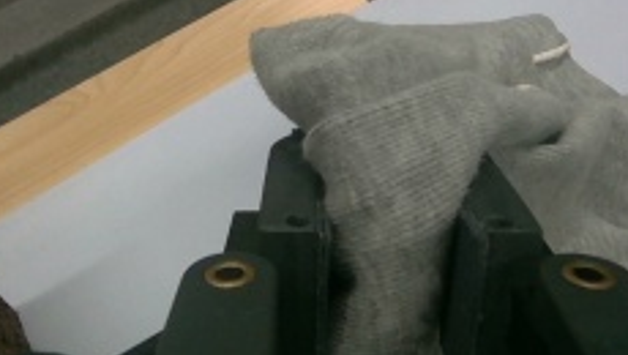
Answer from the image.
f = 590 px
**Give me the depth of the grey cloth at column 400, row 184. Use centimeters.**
8.6 centimeters

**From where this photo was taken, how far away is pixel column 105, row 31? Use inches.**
55.9 inches

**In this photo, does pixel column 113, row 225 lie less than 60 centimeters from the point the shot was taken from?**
yes

